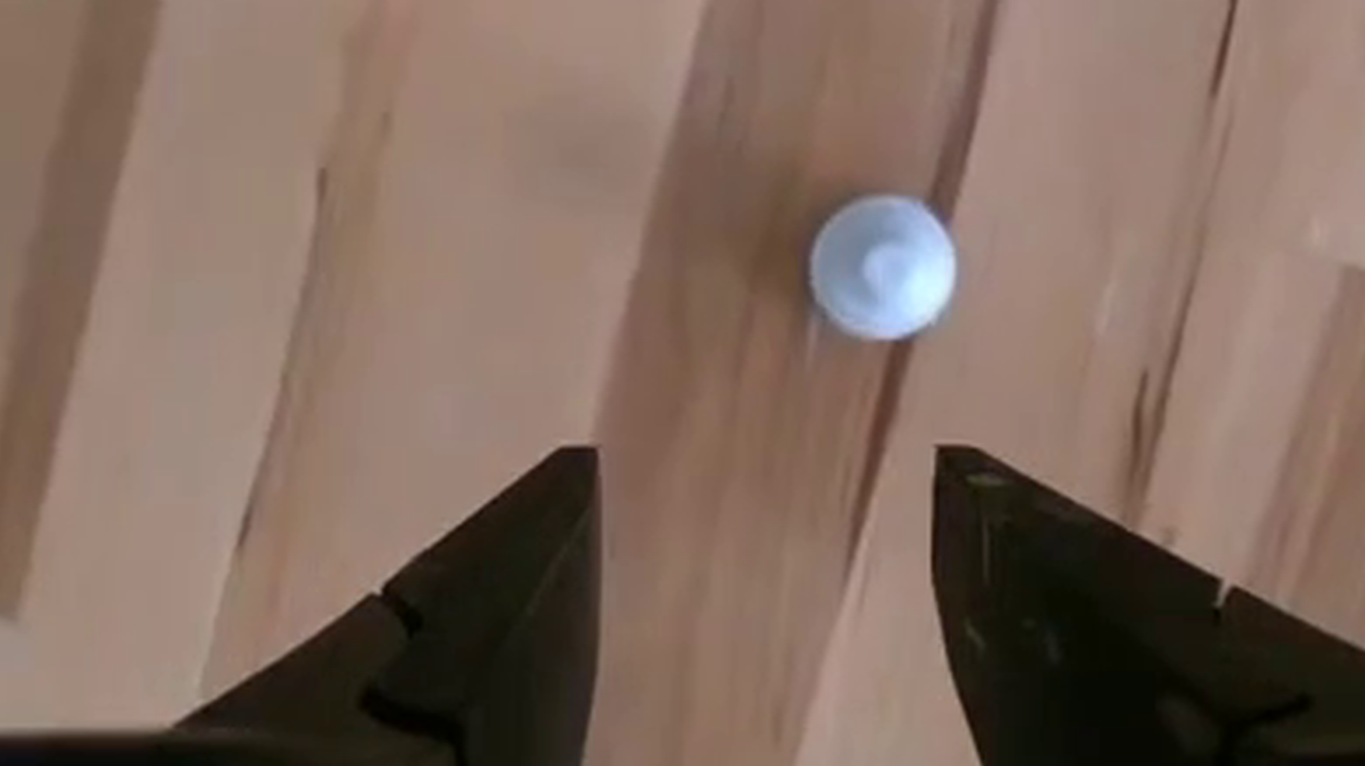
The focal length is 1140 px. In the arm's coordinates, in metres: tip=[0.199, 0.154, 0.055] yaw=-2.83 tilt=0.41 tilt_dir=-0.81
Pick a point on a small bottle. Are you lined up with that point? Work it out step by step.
Small bottle: pixel (880, 264)
Going straight down, the gripper lands at: (816, 423)
Gap right in the picture ≈ 0.010 m
Gap up in the picture ≈ 0.023 m
Picture right, in the arm's axes = (cos(yaw), sin(yaw)) = (cos(-2.83), sin(-2.83)) = (-0.952, -0.307)
Picture up, in the arm's axes = (-sin(yaw), cos(yaw)) = (0.307, -0.952)
Move = gap right · picture right + gap up · picture up = 0.010 · (-0.952, -0.307) + 0.023 · (0.307, -0.952) = (-0.002, -0.025) m
New position = tip + move = (0.199, 0.154) + (-0.002, -0.025) = (0.197, 0.129) m
Distance to move = √((-0.002)² + (-0.025)²) = 0.025 m
Lined up (within 0.02 m)? 0.025 ≥ 0.02, so no
